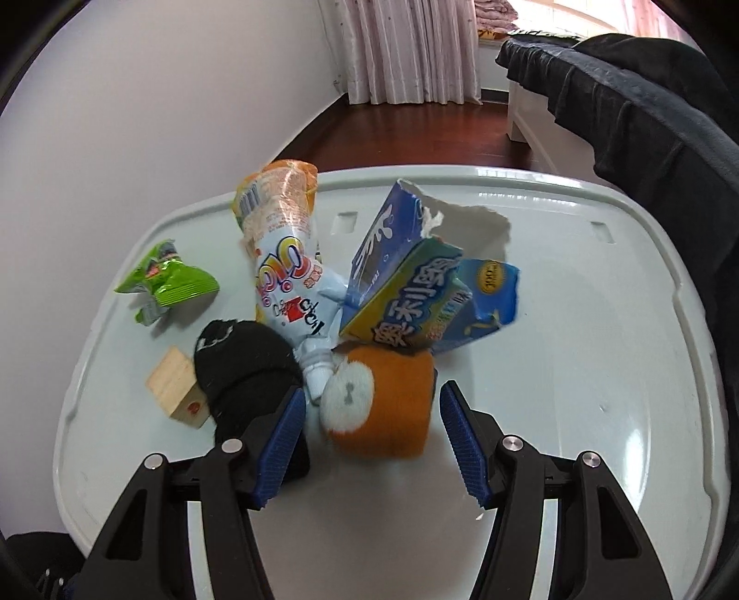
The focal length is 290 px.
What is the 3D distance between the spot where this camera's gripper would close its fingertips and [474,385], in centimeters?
5.4

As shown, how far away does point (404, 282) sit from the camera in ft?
0.309

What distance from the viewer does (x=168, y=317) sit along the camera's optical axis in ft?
0.682

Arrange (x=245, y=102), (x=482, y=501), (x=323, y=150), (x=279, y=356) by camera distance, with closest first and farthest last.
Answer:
(x=482, y=501) → (x=279, y=356) → (x=245, y=102) → (x=323, y=150)

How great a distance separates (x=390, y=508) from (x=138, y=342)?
254 mm

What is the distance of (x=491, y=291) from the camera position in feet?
0.344

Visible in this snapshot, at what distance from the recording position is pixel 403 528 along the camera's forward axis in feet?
0.354

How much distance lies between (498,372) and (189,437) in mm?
196

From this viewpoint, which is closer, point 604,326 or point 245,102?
point 604,326

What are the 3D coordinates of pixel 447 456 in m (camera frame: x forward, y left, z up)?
(0.124, -0.037, -0.067)

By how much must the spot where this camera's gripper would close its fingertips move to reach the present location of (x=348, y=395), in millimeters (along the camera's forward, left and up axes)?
(-11, 11, 4)

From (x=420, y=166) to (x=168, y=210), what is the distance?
2.194 feet

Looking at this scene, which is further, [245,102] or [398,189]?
[245,102]

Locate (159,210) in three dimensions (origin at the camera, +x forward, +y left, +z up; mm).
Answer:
(525, 537, 276)

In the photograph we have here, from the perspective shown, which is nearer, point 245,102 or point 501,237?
point 501,237

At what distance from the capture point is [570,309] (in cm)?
15.1

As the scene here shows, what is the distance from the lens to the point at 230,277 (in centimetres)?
21.6

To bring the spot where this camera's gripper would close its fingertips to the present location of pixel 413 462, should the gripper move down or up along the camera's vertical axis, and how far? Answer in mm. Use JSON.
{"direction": "down", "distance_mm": 33}

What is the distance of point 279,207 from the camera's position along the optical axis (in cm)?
15.7

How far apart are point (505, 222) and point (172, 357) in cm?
19.8

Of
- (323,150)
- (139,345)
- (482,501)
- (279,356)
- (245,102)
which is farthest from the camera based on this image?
(323,150)

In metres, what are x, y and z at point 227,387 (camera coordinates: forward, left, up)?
(0.109, 0.063, -0.029)

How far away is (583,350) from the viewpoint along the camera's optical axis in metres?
0.136

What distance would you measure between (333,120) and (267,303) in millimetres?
1666

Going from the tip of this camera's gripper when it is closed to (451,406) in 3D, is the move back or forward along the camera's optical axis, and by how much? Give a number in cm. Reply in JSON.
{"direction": "back", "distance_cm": 2.7}

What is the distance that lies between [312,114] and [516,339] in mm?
1517

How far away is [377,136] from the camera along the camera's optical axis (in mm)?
1157
